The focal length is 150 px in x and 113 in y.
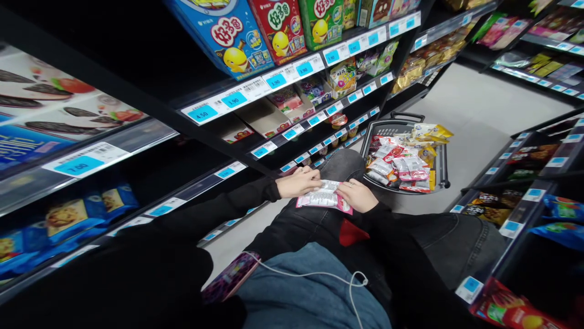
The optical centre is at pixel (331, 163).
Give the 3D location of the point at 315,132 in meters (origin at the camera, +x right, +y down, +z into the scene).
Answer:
(-0.087, -0.222, 0.789)

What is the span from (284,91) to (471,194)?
121.1cm

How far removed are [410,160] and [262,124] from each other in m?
0.598

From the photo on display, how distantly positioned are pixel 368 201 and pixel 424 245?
0.188 meters

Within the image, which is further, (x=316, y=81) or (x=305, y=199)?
(x=316, y=81)

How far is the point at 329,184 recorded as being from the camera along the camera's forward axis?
370mm

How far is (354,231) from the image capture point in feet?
1.464

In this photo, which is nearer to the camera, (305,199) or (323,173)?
(305,199)

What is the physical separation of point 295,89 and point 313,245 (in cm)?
58.3

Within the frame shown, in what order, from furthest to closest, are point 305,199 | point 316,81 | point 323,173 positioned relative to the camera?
point 316,81 → point 323,173 → point 305,199

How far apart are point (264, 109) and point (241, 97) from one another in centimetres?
28.6

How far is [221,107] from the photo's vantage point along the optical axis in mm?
284

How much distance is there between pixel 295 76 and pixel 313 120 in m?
0.206

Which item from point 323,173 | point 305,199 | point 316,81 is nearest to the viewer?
point 305,199

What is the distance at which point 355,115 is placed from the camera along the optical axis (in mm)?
778

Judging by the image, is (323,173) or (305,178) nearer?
(305,178)

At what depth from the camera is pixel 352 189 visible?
346 millimetres

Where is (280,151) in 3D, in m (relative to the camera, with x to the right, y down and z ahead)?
(-0.254, -0.079, 0.734)

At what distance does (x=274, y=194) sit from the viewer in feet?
0.990

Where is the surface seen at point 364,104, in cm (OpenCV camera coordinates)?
(16.9, -39.1, 74.0)

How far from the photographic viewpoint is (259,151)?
18.98 inches

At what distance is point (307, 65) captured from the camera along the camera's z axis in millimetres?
335

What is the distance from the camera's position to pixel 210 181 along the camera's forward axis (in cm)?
44.7
